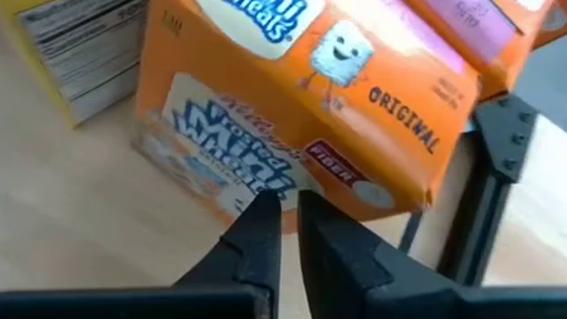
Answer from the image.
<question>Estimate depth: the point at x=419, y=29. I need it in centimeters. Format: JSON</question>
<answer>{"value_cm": 9.2}</answer>
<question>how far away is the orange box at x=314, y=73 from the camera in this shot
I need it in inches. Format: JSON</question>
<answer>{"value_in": 3.1}</answer>
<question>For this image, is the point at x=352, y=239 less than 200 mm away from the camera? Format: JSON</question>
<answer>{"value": true}</answer>
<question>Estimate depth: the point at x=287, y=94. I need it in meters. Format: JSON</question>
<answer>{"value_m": 0.080}</answer>
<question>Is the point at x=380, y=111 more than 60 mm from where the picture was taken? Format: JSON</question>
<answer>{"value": true}</answer>
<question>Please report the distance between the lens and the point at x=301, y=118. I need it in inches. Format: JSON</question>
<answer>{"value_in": 3.3}</answer>
